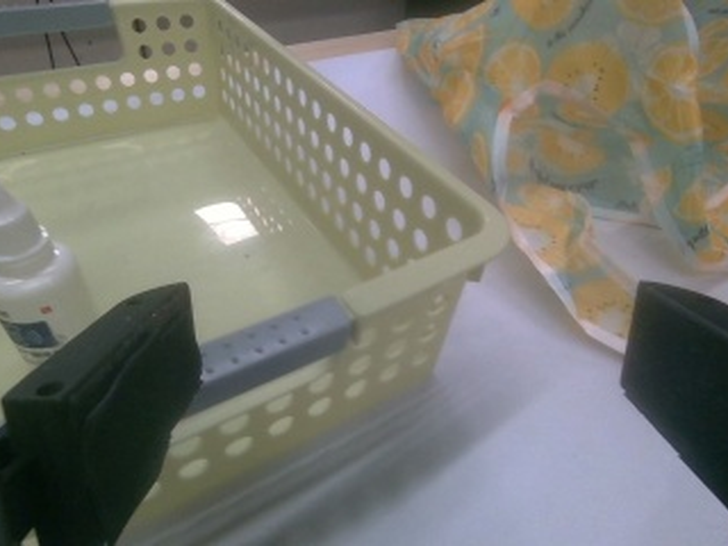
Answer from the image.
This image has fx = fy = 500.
estimated depth of the pale yellow perforated basket at pixel [426, 171] - 7.3 inches
estimated depth of the spot at [174, 378] - 3.2 inches
estimated depth of the small white dropper bottle at pixel [21, 278] - 6.4 inches
estimated depth of the spot at [442, 149] - 14.1 inches
estimated depth of the spot at [199, 205] - 11.5 inches
estimated depth of the spot at [578, 440] - 7.9 inches
camera-to-spot at [569, 353] distance - 9.2 inches
